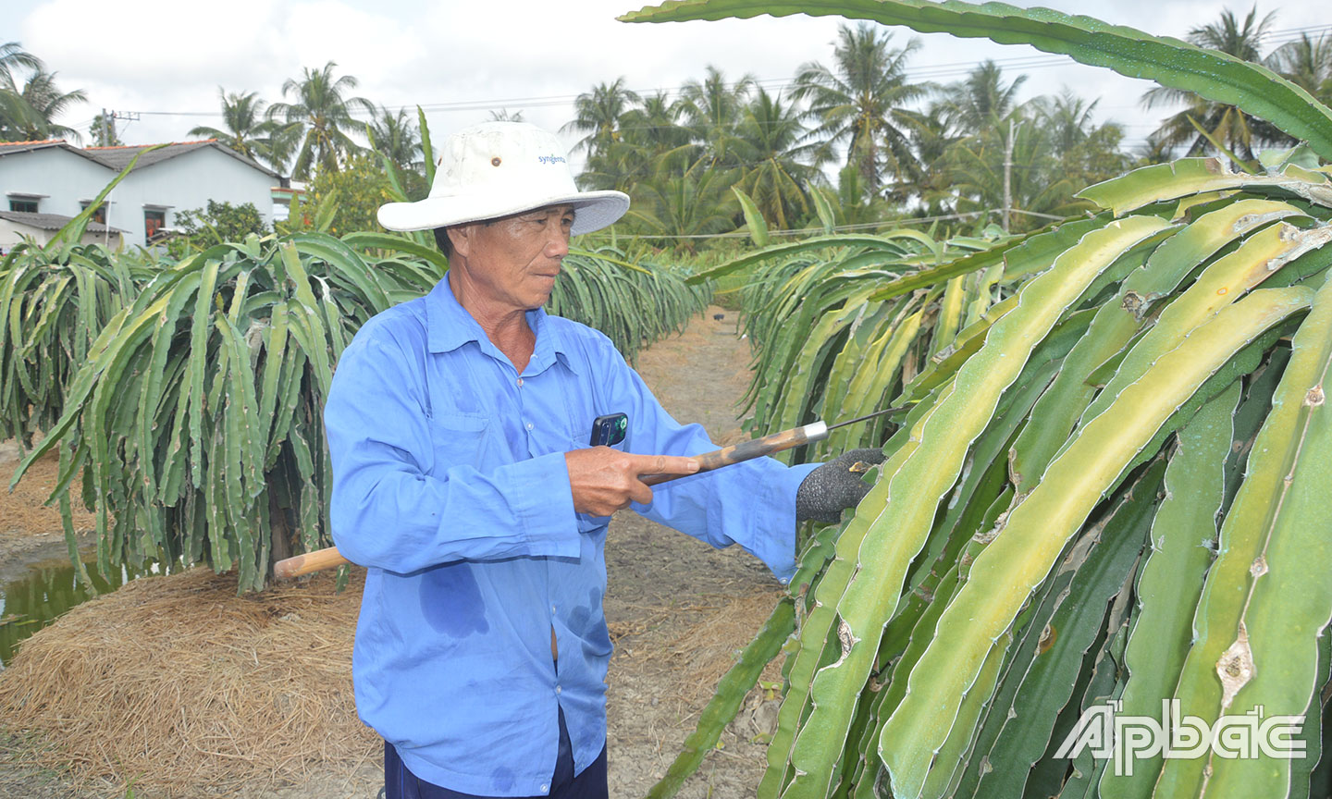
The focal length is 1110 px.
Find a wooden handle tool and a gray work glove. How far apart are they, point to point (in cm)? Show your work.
Wooden handle tool: pixel (653, 480), depth ≈ 136.9 cm
Gray work glove: pixel (835, 486), depth ≈ 142.7 cm
Gap in the image plane ≈ 23.5 cm
Depth gap = 142.7 - 136.9 = 5.8 cm
Total distance = sqrt(gap in the image plane^2 + depth gap^2) = sqrt(23.5^2 + 5.8^2) = 24.2 cm
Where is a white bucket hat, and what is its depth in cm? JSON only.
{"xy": [501, 181], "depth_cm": 147.9}
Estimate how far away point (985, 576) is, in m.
0.804
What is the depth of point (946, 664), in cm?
78.9
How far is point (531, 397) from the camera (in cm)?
154.5
